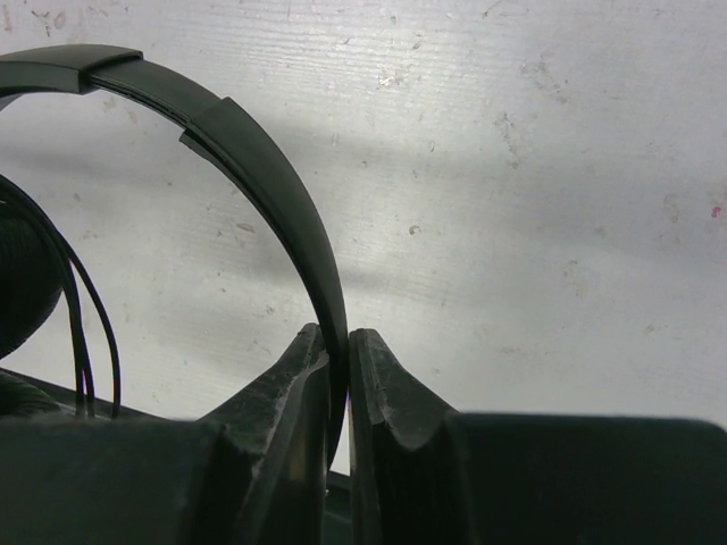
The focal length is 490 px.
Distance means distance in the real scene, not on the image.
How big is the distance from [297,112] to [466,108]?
9.3 centimetres

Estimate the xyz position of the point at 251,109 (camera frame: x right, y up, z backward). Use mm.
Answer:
(-64, 93, -280)

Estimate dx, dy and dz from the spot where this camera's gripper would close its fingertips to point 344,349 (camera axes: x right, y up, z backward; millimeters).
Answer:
(3, -1, 30)

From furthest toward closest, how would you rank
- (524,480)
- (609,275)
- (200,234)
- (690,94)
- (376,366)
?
(200,234)
(609,275)
(690,94)
(376,366)
(524,480)

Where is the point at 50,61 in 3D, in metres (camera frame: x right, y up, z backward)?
(-0.061, 0.041, -0.094)

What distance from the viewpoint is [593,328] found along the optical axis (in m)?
0.28

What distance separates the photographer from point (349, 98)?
0.27 meters

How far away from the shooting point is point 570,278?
27.0 cm

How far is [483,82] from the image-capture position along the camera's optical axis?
25.1cm

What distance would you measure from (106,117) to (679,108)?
1.043ft

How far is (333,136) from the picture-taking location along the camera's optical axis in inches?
10.82

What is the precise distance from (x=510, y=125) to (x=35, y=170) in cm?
30.3

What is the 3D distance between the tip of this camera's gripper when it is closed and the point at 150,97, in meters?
0.08

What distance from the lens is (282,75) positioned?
10.66 inches

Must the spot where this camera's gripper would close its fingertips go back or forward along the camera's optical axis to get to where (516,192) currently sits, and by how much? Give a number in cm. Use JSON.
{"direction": "forward", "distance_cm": 11.4}

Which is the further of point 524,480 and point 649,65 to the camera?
point 649,65

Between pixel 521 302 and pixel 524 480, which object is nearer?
pixel 524 480

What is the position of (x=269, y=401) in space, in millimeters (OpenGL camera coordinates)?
(-16, -22, -84)

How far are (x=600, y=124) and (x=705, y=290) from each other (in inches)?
4.02

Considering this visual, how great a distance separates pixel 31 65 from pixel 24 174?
0.29 m

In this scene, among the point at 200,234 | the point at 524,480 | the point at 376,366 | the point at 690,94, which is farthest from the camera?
the point at 200,234

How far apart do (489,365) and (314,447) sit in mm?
216

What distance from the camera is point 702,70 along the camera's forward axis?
231 millimetres

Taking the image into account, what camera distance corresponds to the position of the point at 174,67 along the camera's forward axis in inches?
11.11

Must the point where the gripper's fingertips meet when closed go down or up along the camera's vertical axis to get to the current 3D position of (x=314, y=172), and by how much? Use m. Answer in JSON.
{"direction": "up", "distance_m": 0.076}

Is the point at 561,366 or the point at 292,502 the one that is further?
the point at 561,366

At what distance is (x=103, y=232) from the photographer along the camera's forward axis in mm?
324
